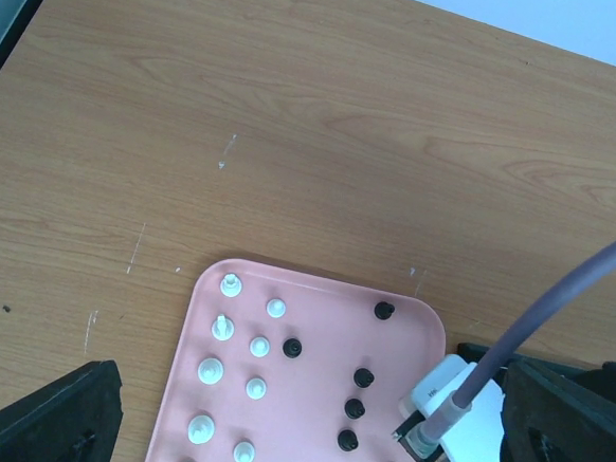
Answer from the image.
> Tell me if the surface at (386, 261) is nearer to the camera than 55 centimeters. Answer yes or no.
Yes.
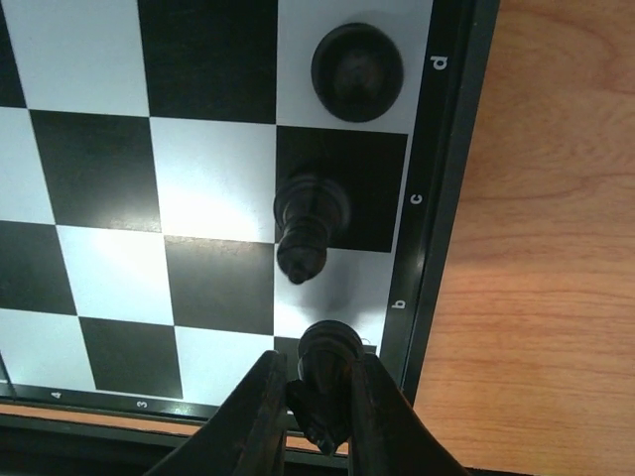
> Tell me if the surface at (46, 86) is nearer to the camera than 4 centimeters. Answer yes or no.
No.
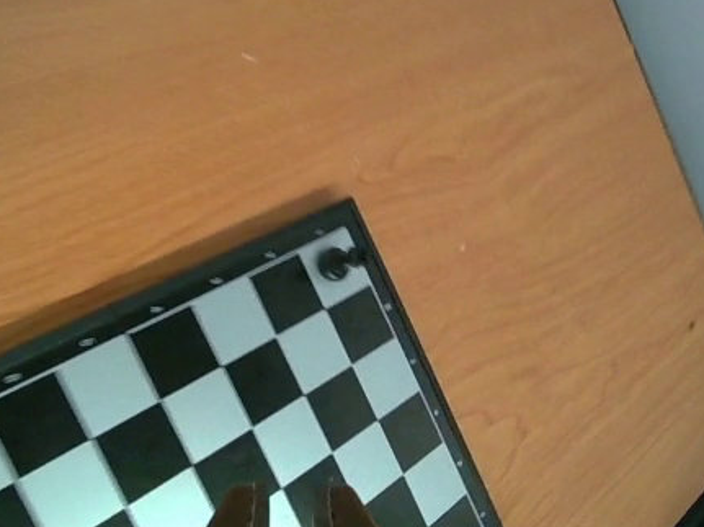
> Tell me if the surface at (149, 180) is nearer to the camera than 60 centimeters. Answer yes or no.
Yes.
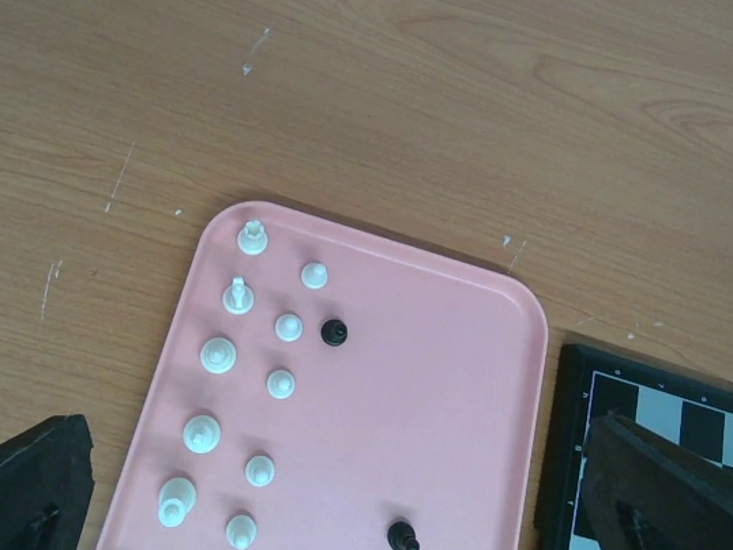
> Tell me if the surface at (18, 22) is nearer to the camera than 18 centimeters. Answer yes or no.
No.
